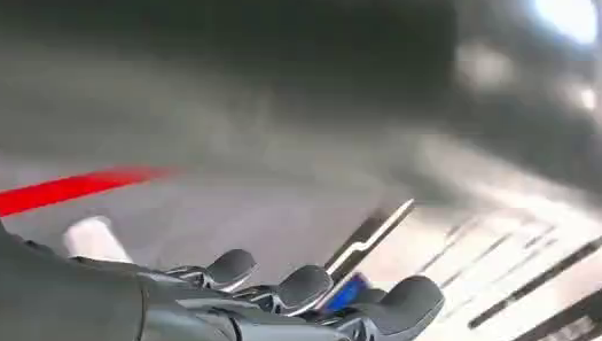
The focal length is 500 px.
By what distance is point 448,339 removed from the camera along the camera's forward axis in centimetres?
546.9

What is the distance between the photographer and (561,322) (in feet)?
15.265

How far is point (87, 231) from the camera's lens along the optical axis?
2.554m

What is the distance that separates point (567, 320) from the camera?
4.609 meters

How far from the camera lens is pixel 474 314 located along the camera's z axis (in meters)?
5.226

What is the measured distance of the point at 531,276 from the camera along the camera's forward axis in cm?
478.4

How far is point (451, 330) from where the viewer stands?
5426mm

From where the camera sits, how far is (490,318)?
5.116 meters

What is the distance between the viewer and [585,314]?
450.2cm
